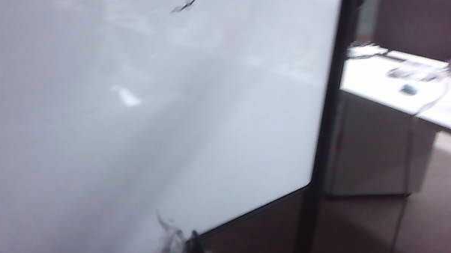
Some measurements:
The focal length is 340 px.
> Is the whiteboard at (x=125, y=110) sitting left or right of the fingertips? Tell me briefly.
That's left.
> how far till the fingertips are even with the whiteboard at (x=125, y=110)
Tell me briefly.
Still 32.3 cm.
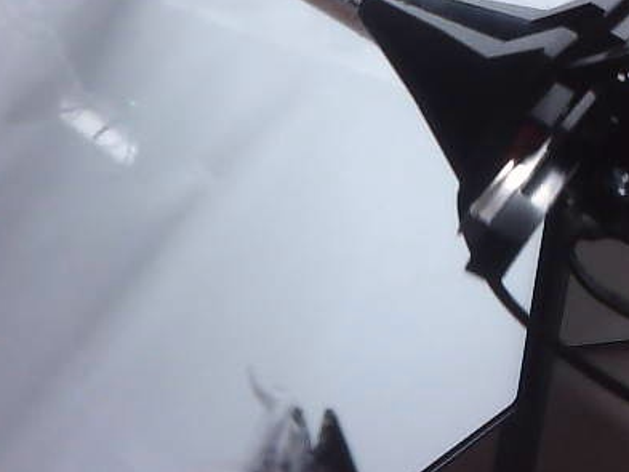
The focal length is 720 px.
> Is the whiteboard at (x=149, y=186) sitting left or right of the fingertips? Tell me briefly.
That's left.
> how far till the fingertips are even with the whiteboard at (x=149, y=186)
Tell me briefly.
Still 23.3 cm.
